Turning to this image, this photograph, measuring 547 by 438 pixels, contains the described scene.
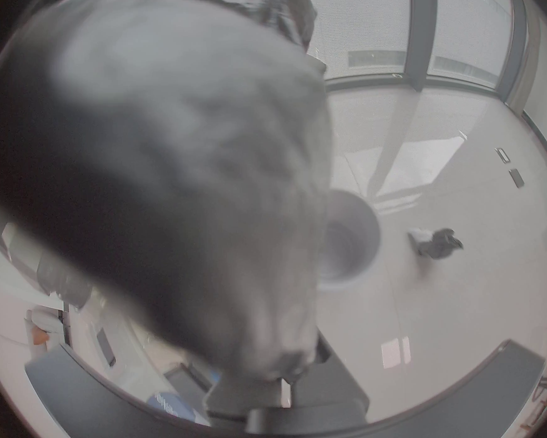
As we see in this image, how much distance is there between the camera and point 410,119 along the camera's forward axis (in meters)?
0.627

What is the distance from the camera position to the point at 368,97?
30.23 inches

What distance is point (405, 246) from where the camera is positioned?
0.451m

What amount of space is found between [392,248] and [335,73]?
3.710ft

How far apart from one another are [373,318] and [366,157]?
630 millimetres

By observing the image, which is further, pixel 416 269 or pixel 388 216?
pixel 388 216

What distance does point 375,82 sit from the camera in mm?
770

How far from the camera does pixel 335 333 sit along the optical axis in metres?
0.423

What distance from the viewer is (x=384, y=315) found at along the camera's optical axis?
1.300 feet

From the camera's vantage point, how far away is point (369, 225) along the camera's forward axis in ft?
1.098

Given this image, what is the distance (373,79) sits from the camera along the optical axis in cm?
75.3

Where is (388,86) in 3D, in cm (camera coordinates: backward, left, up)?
(-77.2, -80.0, 93.5)

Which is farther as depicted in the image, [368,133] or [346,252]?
[368,133]

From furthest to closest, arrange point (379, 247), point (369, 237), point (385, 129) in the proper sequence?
point (385, 129) > point (369, 237) > point (379, 247)

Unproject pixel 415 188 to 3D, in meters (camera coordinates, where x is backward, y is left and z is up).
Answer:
(-0.506, -0.567, 0.122)

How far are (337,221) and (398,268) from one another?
270mm

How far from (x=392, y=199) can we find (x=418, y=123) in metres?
0.560

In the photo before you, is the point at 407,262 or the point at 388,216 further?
the point at 388,216

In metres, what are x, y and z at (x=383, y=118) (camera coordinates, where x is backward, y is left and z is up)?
(-0.677, -0.590, 0.548)

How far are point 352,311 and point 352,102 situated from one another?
3.559 ft

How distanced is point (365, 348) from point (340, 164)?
69.3 cm

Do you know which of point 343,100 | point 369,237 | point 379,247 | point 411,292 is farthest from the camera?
point 343,100

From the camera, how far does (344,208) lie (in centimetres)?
38.7
